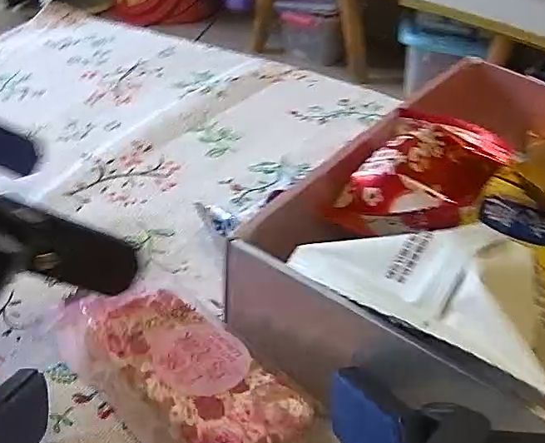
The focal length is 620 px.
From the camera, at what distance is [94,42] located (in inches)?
16.35

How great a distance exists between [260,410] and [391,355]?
0.121 ft

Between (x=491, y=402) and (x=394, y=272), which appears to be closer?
(x=491, y=402)

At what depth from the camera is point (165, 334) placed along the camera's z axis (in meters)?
0.175

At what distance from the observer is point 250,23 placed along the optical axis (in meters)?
1.297

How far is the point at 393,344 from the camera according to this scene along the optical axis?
0.149m

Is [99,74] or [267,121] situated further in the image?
[99,74]

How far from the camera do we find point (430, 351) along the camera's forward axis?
0.472ft

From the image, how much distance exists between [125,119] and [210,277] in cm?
13.6

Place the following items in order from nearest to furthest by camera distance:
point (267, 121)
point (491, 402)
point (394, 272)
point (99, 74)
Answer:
point (491, 402), point (394, 272), point (267, 121), point (99, 74)

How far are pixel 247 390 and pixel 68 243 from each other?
61mm

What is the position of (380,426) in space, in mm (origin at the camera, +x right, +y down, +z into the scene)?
(20, 36, 104)

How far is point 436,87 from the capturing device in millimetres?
267

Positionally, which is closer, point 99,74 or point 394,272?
point 394,272

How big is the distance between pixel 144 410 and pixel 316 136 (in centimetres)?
19.3

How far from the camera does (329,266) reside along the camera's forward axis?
168 mm

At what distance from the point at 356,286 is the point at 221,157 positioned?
6.18 inches

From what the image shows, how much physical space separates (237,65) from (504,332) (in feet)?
0.945

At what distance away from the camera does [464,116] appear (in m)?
0.300

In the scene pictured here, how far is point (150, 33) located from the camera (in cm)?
42.8

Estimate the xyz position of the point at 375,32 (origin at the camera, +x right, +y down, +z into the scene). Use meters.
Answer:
(0.198, -0.350, 1.107)

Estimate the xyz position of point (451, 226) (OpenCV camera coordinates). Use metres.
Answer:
(0.057, 0.001, 0.190)

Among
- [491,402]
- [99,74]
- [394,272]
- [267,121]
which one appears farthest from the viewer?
[99,74]
